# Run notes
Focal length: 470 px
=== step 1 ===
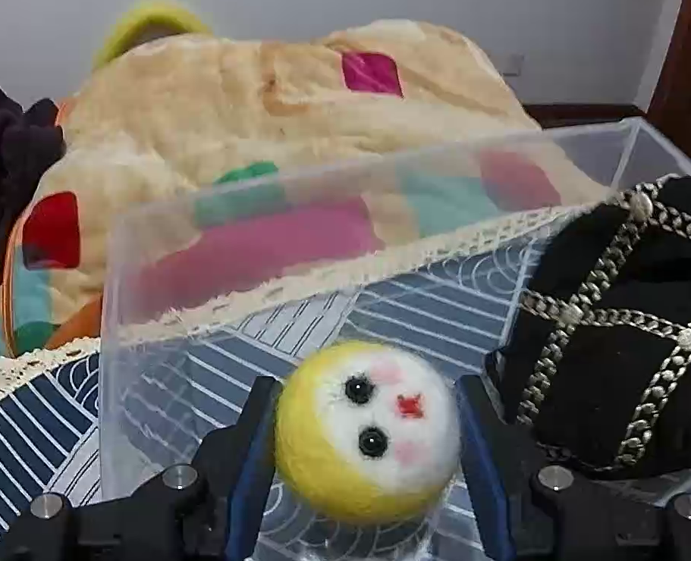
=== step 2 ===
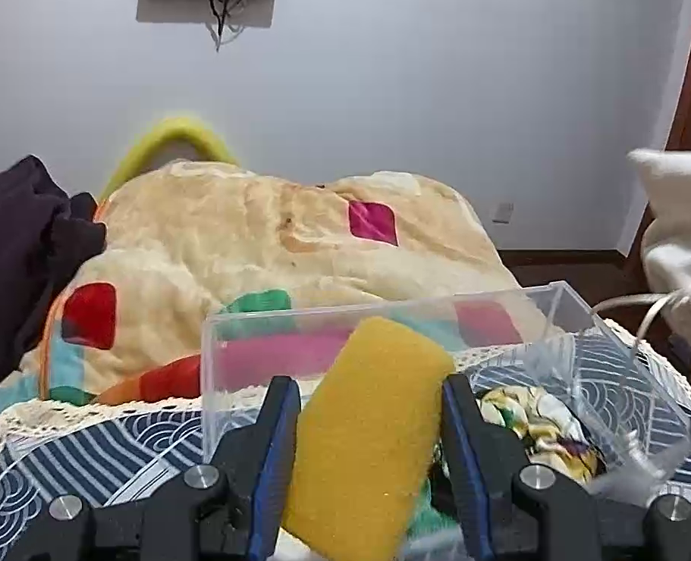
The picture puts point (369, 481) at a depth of 10.4 cm.
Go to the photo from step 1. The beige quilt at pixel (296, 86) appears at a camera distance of 56.9 cm.
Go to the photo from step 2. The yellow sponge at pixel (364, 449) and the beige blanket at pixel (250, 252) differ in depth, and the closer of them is the yellow sponge.
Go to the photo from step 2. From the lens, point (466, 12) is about 139.0 cm away.
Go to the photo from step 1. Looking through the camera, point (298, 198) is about 18.5 cm away.
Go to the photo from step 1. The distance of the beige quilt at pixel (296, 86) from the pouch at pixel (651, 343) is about 55.5 cm.
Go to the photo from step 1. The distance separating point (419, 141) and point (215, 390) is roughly 40.3 cm.
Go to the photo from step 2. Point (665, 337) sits 164.0 cm from the camera.
